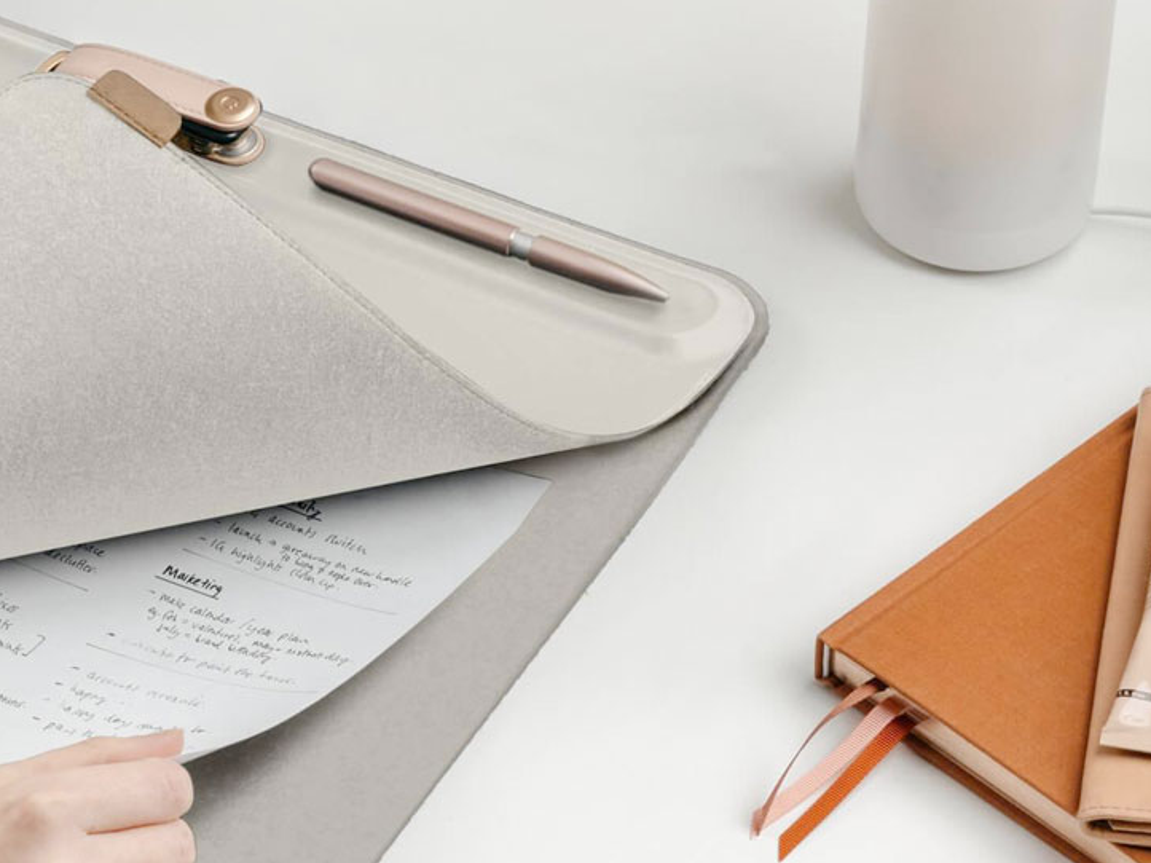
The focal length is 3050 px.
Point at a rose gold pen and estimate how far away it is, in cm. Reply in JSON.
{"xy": [483, 228], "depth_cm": 111.4}
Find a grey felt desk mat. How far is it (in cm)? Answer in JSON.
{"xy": [249, 790], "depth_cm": 98.0}
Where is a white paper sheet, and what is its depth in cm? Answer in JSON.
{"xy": [101, 629], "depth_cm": 102.4}
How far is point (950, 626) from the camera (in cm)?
98.7
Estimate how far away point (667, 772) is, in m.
0.987
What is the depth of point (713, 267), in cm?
113.0
